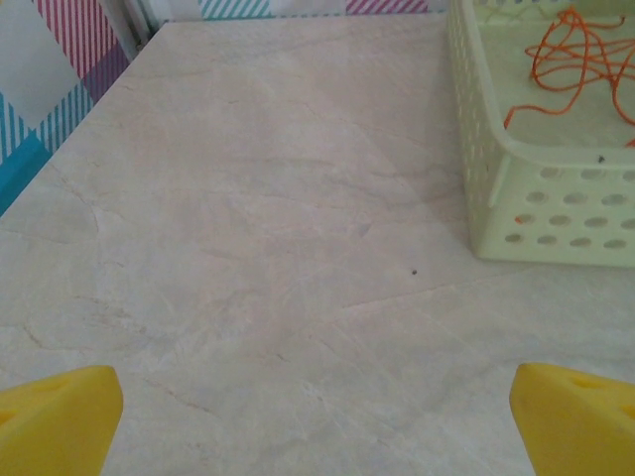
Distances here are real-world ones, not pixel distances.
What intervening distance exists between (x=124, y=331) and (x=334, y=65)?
276 millimetres

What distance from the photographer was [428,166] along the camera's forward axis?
0.257 meters

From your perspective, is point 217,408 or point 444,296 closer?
point 217,408

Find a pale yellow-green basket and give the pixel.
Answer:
(526, 212)

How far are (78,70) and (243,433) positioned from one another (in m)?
0.416

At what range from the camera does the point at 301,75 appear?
0.343 m

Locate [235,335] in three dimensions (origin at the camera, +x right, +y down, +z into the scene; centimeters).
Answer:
(-3.9, 4.9, 19.8)

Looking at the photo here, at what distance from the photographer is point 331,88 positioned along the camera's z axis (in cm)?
32.5

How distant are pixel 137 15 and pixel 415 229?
44.1cm

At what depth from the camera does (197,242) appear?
9.40 inches

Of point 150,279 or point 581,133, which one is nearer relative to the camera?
point 150,279

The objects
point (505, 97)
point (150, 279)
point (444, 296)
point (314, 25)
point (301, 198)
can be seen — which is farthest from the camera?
point (314, 25)

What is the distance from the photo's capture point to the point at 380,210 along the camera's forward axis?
23.8 cm

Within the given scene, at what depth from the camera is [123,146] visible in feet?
1.011

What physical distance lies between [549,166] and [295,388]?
13.8 centimetres

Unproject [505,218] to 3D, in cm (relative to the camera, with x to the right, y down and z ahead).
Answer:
(8.8, -0.9, 17.7)

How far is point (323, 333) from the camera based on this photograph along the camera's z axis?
19.4 cm

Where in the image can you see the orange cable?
(571,51)

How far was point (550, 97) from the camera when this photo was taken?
0.281m
